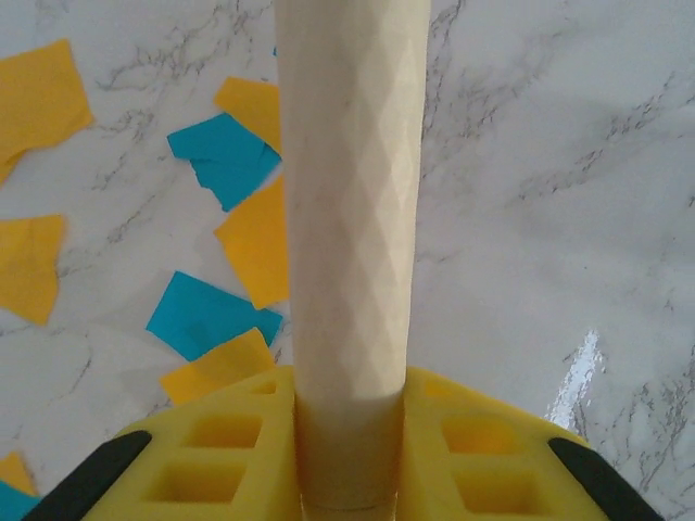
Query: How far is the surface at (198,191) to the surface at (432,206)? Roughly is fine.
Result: about 113 millimetres
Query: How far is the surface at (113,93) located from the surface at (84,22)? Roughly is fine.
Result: about 48 millimetres
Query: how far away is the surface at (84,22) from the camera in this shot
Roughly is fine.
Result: about 228 millimetres
